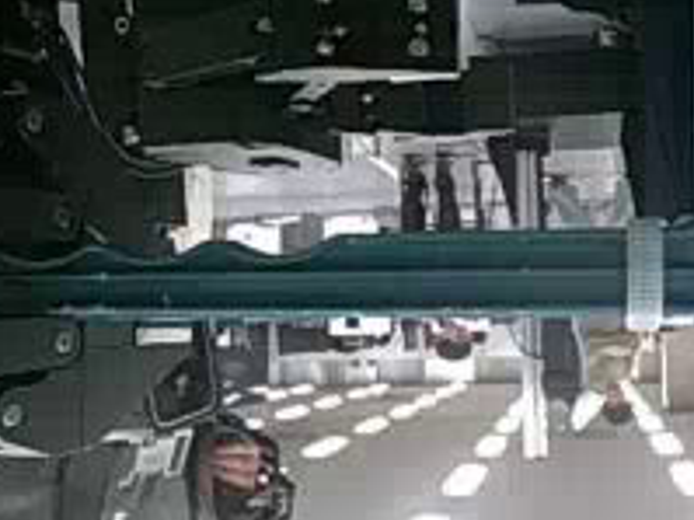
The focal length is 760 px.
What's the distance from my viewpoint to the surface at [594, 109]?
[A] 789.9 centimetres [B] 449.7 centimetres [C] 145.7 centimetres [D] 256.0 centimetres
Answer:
[D] 256.0 centimetres
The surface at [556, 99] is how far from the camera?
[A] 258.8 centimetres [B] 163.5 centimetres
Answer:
[A] 258.8 centimetres
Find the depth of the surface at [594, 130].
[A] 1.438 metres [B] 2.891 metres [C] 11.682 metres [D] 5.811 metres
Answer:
[B] 2.891 metres
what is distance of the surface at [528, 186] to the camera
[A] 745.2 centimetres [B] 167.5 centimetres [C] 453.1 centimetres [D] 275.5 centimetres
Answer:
[D] 275.5 centimetres
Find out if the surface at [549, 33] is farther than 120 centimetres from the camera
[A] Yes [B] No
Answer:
[A] Yes
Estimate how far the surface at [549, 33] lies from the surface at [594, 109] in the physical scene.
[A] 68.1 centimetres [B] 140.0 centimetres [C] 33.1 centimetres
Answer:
[C] 33.1 centimetres
